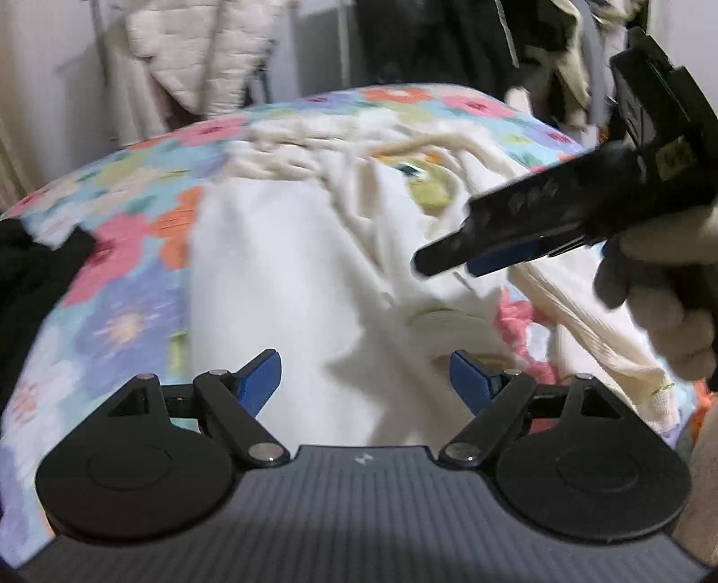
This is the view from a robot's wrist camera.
Identify whichever of the point at [374, 194] and the point at [301, 13] lies farther from the camera.
Answer:
The point at [301, 13].
Identify whichever of the point at [476, 81] and the point at [166, 237] lies farther from the camera.
Answer:
The point at [476, 81].
Identify whichever of the point at [280, 161] and the point at [142, 86] lies farther from the camera.
Answer:
The point at [142, 86].
